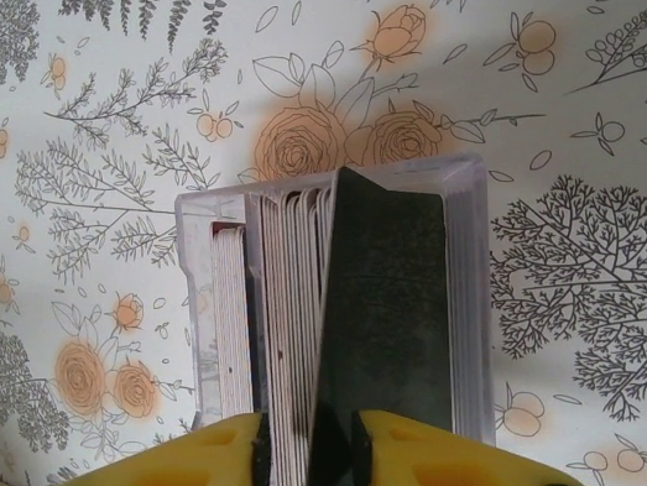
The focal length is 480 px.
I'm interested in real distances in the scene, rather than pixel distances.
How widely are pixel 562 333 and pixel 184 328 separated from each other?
0.153 meters

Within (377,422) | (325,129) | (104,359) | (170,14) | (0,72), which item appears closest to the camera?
(377,422)

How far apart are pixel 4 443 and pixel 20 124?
0.194 m

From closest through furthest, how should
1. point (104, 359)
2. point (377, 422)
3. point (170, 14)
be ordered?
point (377, 422)
point (170, 14)
point (104, 359)

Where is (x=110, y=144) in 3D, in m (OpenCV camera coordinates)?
(-0.104, -0.049, 0.233)

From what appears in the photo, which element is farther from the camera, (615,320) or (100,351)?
(100,351)

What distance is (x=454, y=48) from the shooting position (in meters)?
0.161

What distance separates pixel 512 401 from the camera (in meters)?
0.158

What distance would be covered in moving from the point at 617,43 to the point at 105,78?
213 mm

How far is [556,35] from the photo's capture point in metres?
0.148

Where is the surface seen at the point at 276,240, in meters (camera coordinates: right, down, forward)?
(-0.012, -0.001, 0.119)

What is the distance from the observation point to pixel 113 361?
9.43 inches

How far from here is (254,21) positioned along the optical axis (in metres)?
0.194

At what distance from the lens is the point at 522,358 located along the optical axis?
0.512 ft

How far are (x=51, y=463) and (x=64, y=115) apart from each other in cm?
19.5

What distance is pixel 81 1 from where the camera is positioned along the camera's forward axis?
0.238m

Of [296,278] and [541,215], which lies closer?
[296,278]

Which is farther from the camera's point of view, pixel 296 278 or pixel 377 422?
pixel 296 278

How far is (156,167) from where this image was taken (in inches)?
8.68

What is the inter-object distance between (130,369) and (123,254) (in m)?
0.057

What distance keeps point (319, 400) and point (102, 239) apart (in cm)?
18.8

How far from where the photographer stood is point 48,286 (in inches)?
10.23

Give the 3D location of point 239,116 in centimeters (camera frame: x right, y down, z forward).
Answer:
(-3.5, -5.2, 19.9)
